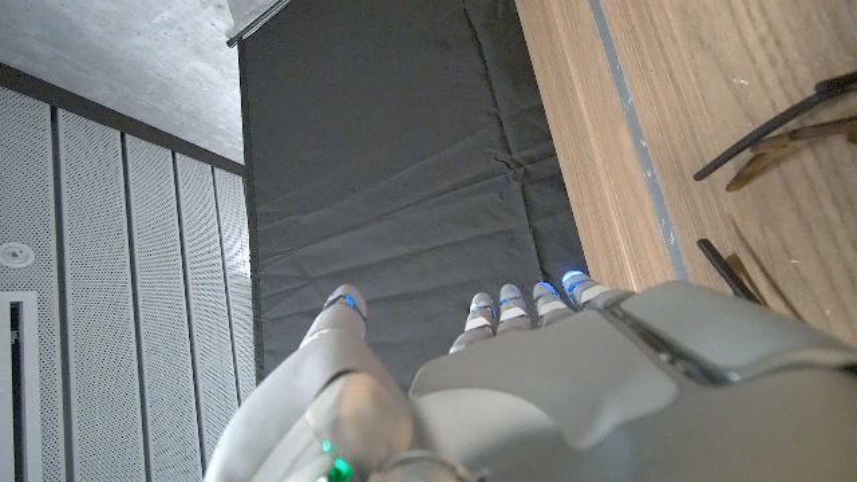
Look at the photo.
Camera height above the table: 127 mm
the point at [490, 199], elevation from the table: 126 mm
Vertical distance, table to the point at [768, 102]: 0 mm
